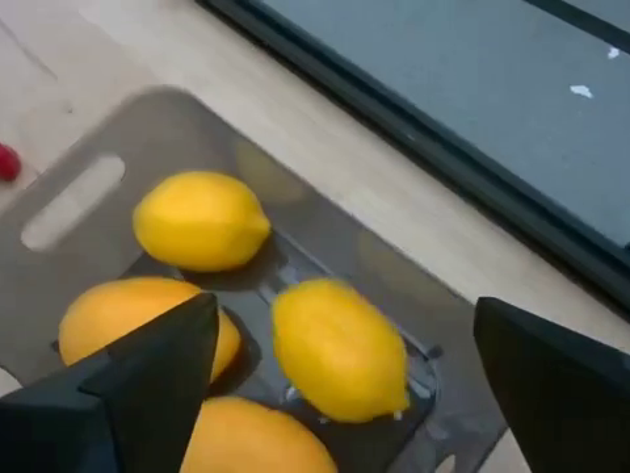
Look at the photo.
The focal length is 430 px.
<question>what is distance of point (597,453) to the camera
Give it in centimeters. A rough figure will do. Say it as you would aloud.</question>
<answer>Seven centimetres.</answer>
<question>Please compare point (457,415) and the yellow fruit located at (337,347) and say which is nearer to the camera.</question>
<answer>The yellow fruit located at (337,347).</answer>
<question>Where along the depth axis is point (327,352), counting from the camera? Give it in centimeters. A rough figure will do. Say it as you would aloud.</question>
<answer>Seventeen centimetres.</answer>
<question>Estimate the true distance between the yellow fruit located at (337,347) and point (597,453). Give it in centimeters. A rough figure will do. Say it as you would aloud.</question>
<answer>Eleven centimetres.</answer>
